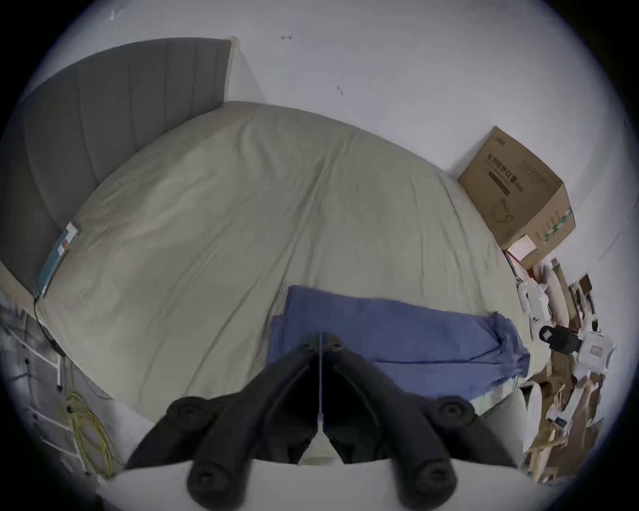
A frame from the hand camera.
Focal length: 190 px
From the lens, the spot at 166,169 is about 30.8 cm away.
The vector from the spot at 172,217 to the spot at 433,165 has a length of 126.0 cm.
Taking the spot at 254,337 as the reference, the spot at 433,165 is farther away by 74.3 cm.
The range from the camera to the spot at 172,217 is 25.0 cm.
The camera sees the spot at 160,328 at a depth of 16.1 cm.
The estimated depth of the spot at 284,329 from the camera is 20.9 cm.
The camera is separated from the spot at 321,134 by 61.7 cm.
